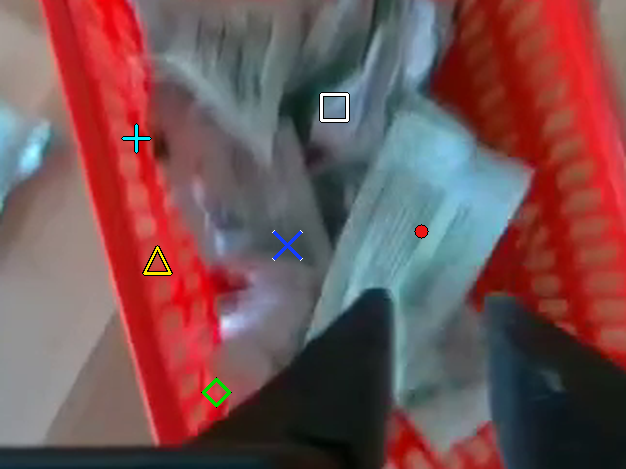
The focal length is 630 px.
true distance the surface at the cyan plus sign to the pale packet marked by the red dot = 7 centimeters
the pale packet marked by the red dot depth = 15 centimeters
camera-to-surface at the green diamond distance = 15 centimeters
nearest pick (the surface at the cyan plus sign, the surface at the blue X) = The surface at the cyan plus sign
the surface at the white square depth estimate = 16 centimeters
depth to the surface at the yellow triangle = 14 centimeters
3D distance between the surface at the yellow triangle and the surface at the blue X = 4 centimeters
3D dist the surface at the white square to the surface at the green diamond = 8 centimeters
